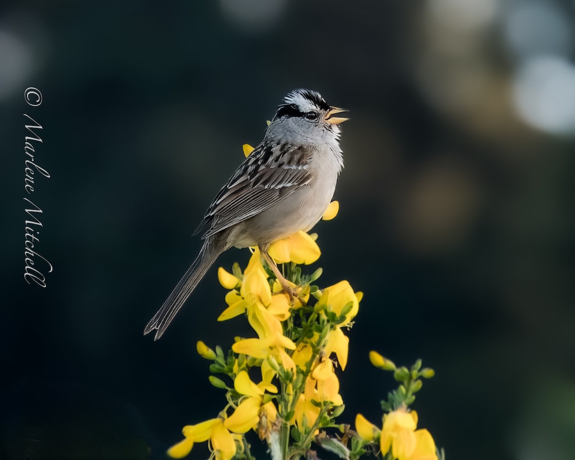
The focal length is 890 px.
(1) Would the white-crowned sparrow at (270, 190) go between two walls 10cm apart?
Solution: yes
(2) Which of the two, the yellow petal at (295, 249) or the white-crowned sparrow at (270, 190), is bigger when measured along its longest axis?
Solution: white-crowned sparrow
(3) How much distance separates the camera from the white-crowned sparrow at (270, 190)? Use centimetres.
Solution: 54.2
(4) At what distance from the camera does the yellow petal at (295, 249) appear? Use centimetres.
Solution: 39.8
